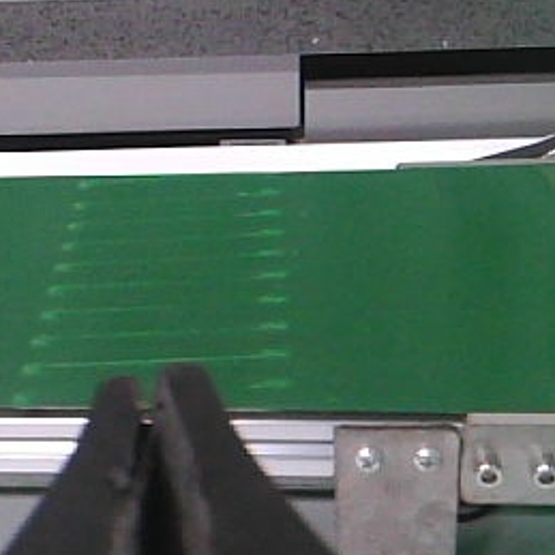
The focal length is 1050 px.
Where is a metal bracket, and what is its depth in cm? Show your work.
Location: (393, 468)
Endpoints: (337, 518), (455, 518)
Size in the image = 455 - 337 = 118 px
Real size ≈ 3.2 cm
Distance = focal length × real size / size in the image = 1050 × 3.2 / 118 = 28.5 cm
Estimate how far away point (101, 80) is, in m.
0.607
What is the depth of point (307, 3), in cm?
56.2
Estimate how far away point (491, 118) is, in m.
0.599
